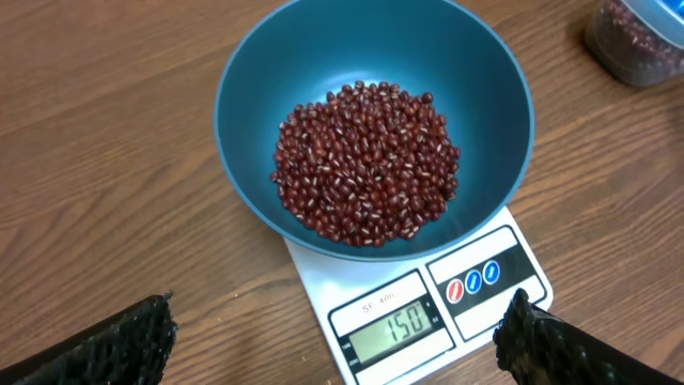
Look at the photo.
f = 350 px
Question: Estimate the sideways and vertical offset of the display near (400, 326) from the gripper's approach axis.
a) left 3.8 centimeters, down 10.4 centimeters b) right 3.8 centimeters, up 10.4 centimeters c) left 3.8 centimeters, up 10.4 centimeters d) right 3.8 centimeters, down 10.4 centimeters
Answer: d)

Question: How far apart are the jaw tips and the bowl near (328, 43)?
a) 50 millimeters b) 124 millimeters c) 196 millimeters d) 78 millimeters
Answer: c)

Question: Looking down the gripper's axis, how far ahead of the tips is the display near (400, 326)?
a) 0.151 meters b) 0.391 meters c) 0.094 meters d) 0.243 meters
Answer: c)

